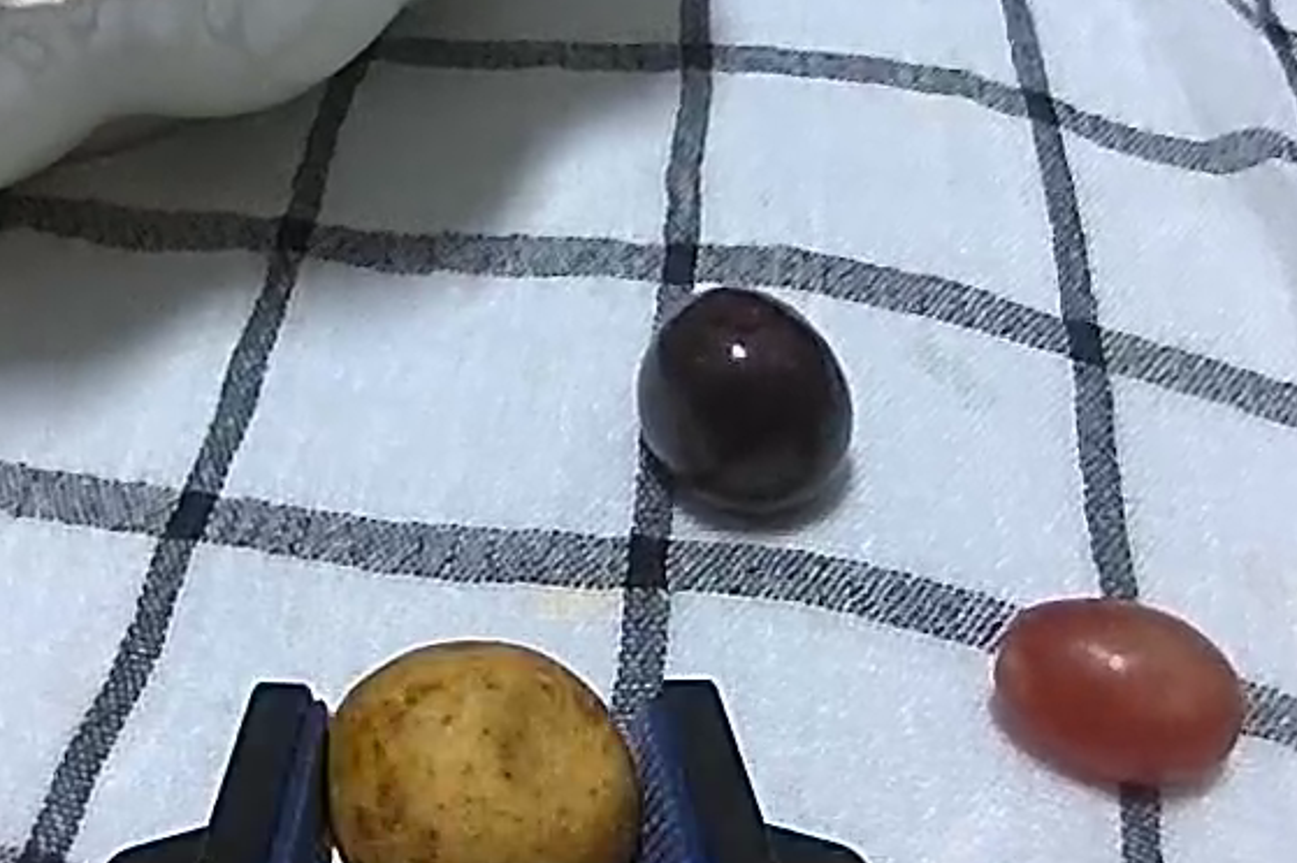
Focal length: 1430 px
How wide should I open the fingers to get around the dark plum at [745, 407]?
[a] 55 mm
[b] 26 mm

b

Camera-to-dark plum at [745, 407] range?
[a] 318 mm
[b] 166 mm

b

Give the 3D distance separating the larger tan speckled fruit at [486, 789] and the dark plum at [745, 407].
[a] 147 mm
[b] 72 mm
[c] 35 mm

b

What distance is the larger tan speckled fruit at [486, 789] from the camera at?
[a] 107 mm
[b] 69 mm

a

